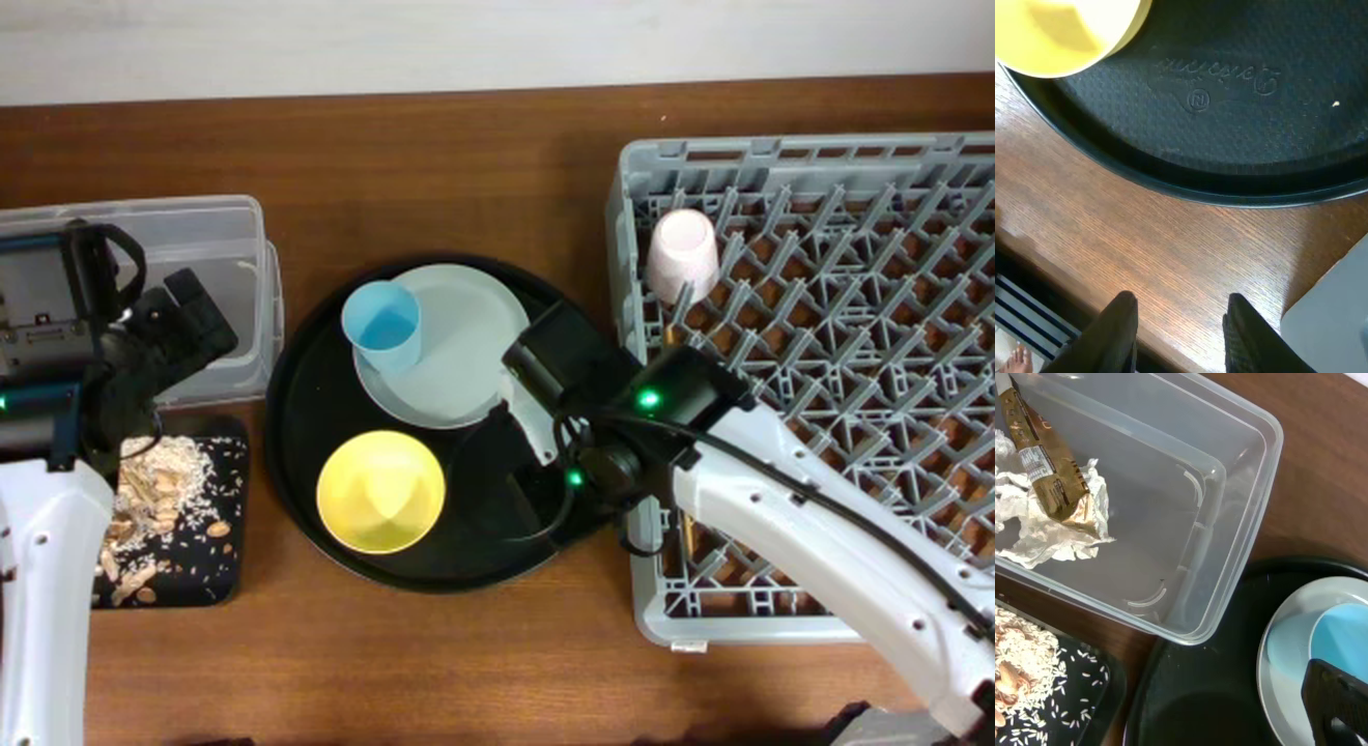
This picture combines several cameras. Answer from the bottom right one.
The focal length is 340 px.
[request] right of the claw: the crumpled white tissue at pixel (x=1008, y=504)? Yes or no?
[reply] No.
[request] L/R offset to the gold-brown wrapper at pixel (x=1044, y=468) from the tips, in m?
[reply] left: 0.079
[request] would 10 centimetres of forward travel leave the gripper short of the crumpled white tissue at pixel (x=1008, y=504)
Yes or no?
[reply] Yes.
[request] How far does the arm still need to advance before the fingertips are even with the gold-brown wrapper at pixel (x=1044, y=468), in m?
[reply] 0.204
